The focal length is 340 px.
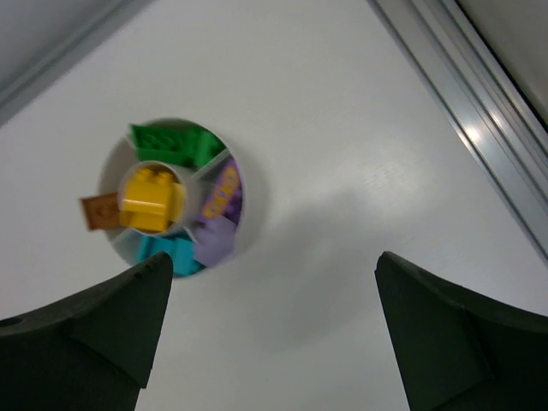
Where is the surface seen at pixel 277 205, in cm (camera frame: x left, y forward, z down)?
(0.0, 37.5, -0.2)

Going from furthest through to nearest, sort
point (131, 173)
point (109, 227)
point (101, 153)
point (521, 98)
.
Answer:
point (101, 153) → point (521, 98) → point (109, 227) → point (131, 173)

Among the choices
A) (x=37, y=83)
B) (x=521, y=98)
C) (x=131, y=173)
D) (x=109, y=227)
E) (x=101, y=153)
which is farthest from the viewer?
(x=37, y=83)

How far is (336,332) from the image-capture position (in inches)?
14.29

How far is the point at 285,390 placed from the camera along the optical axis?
1.229 ft

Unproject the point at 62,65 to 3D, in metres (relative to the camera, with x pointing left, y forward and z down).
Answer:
(0.286, 0.443, -0.189)

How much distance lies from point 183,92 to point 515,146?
0.364 metres

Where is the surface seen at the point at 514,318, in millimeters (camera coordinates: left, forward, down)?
(-52, 73, 24)

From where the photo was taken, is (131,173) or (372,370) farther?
(372,370)

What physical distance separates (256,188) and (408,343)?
0.929 ft

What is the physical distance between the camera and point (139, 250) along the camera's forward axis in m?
0.318

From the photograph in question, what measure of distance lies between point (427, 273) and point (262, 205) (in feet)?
0.899

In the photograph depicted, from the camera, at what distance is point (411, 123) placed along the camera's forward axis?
347mm

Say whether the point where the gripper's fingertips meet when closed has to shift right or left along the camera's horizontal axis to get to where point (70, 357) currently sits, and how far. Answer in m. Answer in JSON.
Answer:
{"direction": "left", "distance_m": 0.045}

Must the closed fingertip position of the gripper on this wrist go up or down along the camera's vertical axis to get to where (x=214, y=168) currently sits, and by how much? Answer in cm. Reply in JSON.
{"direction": "up", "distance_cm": 5.8}

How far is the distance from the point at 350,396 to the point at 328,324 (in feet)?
0.267

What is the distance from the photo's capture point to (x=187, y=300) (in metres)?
0.398

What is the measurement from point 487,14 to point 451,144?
0.136m

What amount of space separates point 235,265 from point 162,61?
0.854 ft

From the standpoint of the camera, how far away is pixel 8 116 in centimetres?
45.3

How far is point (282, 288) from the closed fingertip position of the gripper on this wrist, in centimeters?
23.6

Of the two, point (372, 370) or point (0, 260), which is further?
point (0, 260)

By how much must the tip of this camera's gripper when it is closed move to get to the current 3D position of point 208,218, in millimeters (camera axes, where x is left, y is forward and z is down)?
(58, 142, -14)

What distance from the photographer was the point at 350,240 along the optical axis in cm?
35.9

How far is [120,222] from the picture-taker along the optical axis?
0.317 m

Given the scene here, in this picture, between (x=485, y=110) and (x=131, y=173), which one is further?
(x=485, y=110)

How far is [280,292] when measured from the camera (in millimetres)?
375
